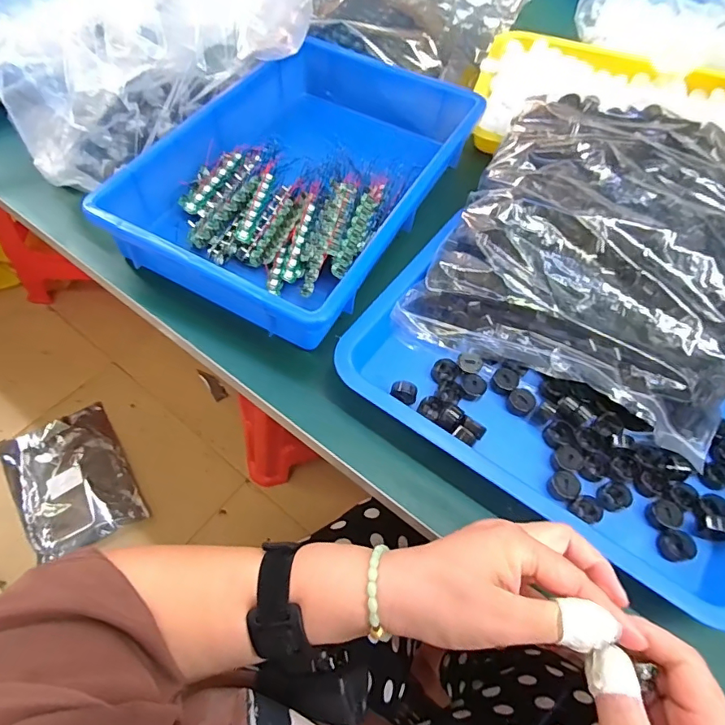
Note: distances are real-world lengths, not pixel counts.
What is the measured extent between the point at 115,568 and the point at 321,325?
8.58 inches

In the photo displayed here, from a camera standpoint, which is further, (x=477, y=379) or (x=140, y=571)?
(x=477, y=379)

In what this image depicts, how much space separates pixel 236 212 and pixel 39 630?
0.375 metres

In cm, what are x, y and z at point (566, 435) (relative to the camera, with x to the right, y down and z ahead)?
(16.2, 6.0, 38.9)

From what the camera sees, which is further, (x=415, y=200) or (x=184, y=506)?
(x=184, y=506)

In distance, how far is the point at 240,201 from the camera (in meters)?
0.462

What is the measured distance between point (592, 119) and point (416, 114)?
0.194m

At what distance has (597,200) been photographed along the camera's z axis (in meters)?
0.415

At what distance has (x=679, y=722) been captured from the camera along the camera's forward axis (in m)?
0.247

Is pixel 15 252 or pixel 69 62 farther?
pixel 15 252

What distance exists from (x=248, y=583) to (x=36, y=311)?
1.310 meters

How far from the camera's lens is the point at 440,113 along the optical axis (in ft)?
1.863

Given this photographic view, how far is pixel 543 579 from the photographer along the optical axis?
261 millimetres

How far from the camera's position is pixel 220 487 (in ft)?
3.500

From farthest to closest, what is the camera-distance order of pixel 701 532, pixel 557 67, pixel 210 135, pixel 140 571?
pixel 557 67 > pixel 210 135 > pixel 701 532 > pixel 140 571

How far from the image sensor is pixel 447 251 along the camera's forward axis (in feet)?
1.464

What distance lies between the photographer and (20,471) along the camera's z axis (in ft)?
3.281

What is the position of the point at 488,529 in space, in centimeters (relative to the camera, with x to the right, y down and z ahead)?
(7.1, 9.7, 27.3)

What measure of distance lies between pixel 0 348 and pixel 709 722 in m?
1.508

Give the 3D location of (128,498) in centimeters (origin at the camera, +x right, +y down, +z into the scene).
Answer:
(-52.2, 30.3, 98.4)

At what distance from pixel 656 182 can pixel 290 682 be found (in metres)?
0.480

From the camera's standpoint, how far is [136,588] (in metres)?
0.271

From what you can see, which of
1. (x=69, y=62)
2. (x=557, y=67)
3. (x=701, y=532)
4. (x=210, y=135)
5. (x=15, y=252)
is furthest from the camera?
(x=15, y=252)
